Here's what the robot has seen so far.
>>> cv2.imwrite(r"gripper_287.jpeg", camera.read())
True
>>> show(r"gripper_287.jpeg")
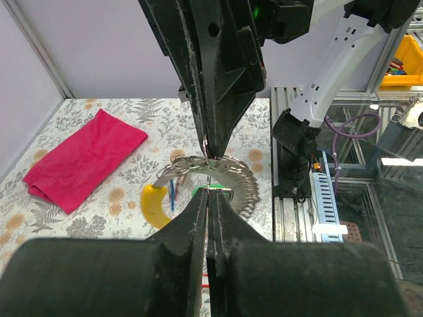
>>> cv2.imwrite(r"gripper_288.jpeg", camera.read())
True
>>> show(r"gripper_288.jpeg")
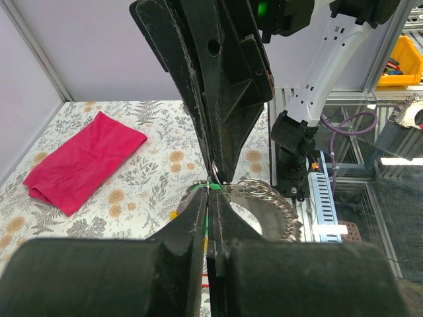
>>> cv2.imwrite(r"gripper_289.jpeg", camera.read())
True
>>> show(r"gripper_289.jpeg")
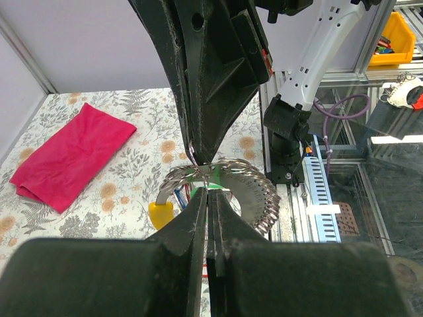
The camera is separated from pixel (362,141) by 62 cm.
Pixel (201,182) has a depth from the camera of 16 cm.
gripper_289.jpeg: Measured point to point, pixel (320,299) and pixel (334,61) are 87 cm apart.
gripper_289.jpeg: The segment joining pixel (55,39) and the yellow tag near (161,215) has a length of 84 cm.
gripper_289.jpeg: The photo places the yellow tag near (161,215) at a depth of 17 cm.
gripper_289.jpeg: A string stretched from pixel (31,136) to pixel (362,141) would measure 91 cm.
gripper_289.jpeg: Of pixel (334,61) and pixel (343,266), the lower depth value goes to pixel (343,266).
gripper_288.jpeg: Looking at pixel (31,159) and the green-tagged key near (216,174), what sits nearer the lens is the green-tagged key near (216,174).
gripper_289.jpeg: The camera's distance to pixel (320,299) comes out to 3 cm.
